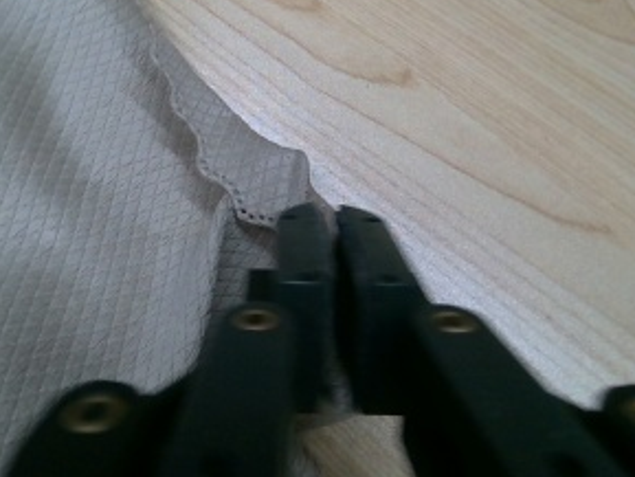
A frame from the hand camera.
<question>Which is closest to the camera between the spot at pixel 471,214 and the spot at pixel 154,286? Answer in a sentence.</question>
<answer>It looks like the spot at pixel 154,286 is nearer.</answer>
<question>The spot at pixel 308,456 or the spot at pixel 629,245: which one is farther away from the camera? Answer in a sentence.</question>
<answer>The spot at pixel 629,245 sits farther back.</answer>
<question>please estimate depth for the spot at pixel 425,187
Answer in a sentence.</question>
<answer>The depth is 0.124 meters.</answer>
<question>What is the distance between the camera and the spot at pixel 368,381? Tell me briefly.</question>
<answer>Approximately 0.079 meters.</answer>
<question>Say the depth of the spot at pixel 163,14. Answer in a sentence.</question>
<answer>I'd say 0.126 meters.</answer>
